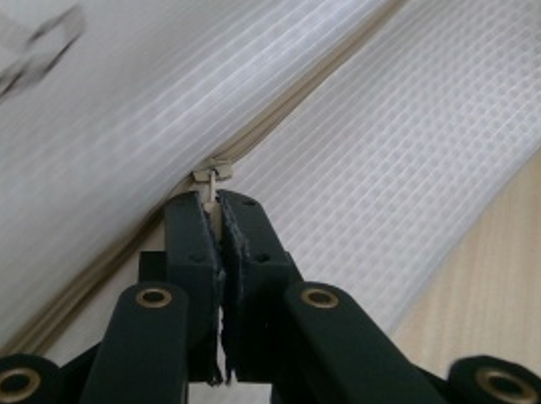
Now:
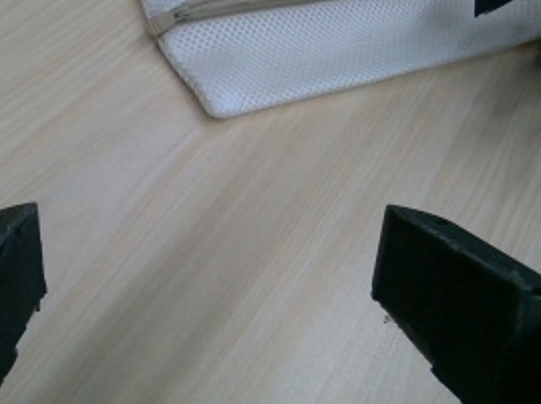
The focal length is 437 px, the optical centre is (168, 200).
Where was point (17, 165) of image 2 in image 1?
out of view
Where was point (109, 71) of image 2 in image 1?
out of view
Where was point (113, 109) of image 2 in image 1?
out of view
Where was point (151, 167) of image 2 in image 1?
out of view
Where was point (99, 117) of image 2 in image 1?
out of view
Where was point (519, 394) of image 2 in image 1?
on the gripper
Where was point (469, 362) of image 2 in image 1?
on the gripper
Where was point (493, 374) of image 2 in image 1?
on the gripper
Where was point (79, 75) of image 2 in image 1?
out of view
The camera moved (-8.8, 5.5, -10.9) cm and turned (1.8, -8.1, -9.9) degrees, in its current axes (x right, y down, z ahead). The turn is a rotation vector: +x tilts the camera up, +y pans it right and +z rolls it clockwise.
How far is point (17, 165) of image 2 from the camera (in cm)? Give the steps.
In image 1: out of view, so can't triangulate
Depth ≈ 21.7 cm
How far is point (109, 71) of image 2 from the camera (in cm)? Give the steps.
In image 1: out of view, so can't triangulate
Depth ≈ 25.0 cm
